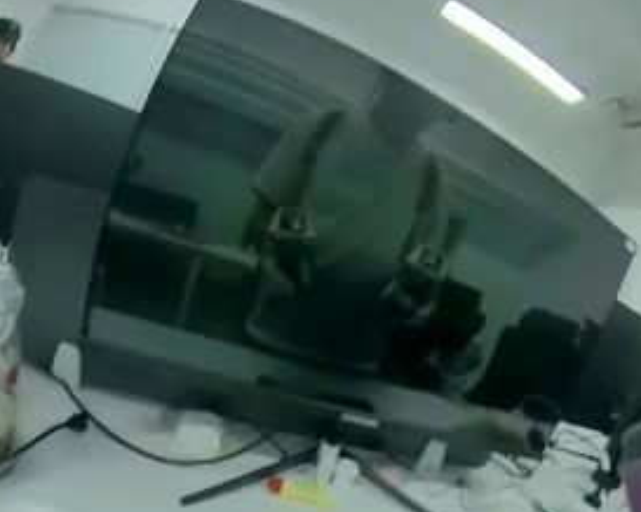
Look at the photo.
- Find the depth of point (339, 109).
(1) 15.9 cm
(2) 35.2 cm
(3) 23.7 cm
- 2
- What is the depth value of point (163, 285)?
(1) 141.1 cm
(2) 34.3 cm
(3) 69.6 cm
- 2
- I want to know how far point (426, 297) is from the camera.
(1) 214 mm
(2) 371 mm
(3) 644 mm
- 2
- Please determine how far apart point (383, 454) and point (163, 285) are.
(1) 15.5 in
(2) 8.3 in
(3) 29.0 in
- 1
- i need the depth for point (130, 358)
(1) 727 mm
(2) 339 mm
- 2
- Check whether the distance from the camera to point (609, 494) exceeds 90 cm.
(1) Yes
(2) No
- 2
